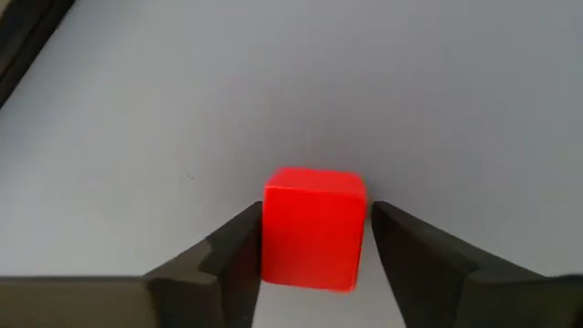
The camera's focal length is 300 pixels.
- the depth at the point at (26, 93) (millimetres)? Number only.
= 118
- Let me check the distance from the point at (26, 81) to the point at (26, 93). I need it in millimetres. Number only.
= 5
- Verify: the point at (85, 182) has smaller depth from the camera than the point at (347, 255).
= No
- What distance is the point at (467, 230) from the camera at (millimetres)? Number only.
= 110
